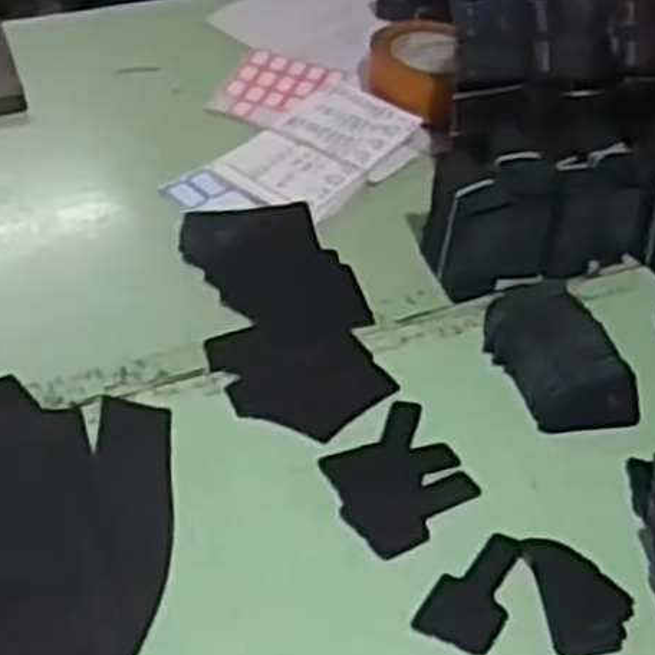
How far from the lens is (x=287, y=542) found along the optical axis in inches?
26.56

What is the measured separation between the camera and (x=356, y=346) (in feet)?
2.602

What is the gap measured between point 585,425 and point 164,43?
578mm

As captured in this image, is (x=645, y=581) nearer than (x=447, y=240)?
Yes

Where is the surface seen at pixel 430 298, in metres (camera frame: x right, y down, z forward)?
(0.078, -0.023, 0.833)

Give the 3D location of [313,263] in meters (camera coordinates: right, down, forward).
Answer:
(-0.011, -0.050, 0.850)

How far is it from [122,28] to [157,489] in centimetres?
56.7

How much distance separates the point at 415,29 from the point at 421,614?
0.621 meters

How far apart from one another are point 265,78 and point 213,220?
0.677 feet

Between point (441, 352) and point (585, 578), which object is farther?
point (441, 352)

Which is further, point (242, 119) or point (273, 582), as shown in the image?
point (242, 119)

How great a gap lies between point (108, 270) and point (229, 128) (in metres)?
0.205

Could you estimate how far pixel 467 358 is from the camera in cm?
79.1

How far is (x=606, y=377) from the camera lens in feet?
2.480

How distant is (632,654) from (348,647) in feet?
0.530

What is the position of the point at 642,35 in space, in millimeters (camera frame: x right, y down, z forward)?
(255, -237, 884)

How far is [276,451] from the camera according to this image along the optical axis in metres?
0.723

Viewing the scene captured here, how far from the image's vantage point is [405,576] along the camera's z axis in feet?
2.162

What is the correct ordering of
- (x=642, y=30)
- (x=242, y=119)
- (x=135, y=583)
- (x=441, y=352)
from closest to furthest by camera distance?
1. (x=135, y=583)
2. (x=441, y=352)
3. (x=642, y=30)
4. (x=242, y=119)

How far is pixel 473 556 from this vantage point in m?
0.670

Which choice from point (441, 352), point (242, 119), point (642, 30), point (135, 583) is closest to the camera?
point (135, 583)

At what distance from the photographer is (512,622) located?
64.2 centimetres

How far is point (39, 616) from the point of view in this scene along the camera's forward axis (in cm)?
63.2
